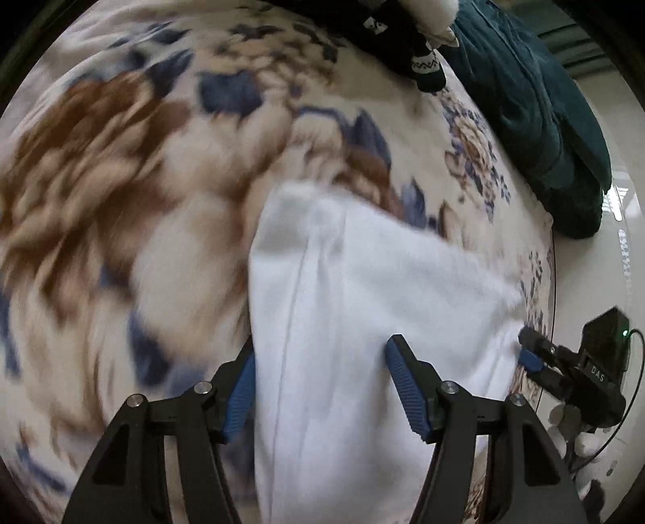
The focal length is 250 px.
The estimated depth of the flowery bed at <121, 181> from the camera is 8.8 centimeters.
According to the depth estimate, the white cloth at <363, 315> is 13.5 centimeters from the camera.
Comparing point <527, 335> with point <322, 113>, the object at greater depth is point <527, 335>.
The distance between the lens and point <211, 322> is 11.0 centimeters.
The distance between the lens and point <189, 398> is 6.8 centimeters.
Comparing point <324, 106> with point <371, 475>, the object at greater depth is point <324, 106>.
